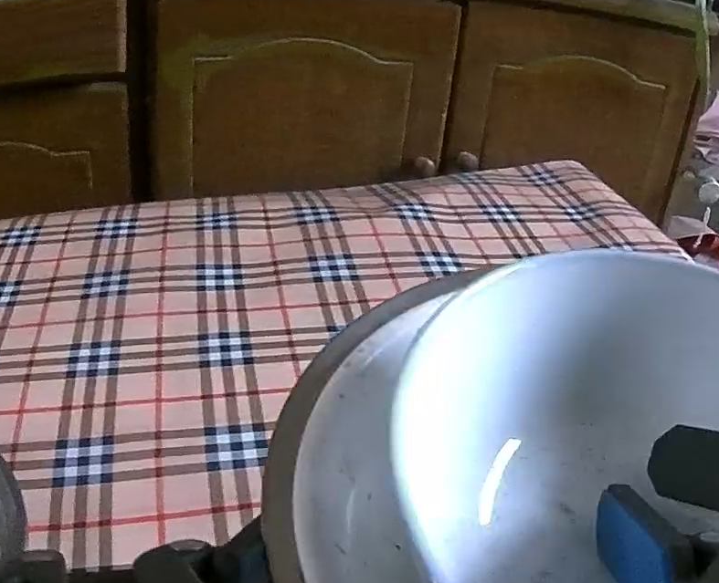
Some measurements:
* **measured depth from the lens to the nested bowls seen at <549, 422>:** 15.3 centimetres
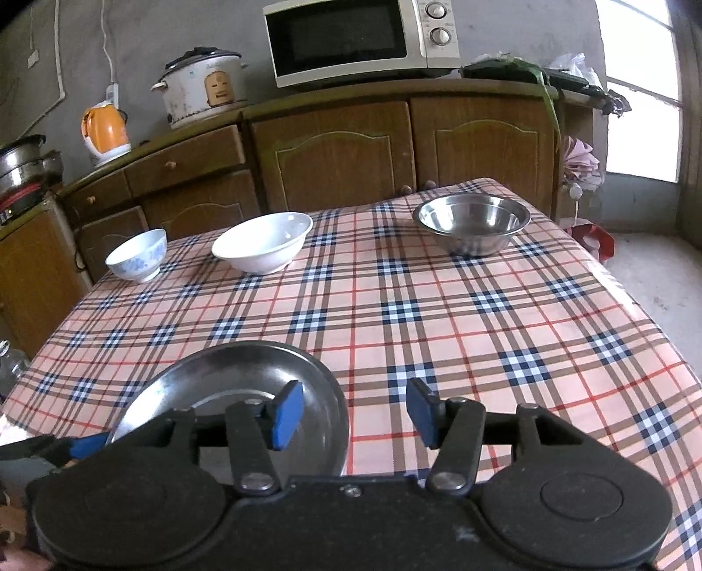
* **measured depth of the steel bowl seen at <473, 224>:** 46.5 centimetres
